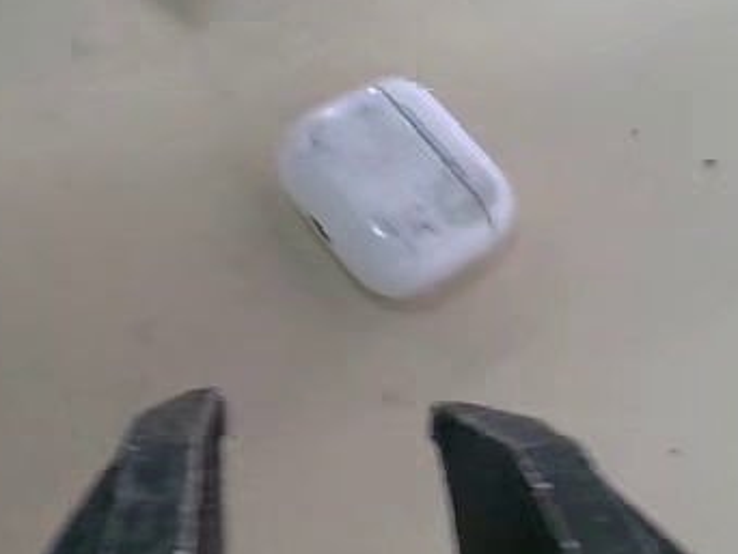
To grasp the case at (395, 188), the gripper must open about 2 inches.
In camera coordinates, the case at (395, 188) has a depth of 8 inches.
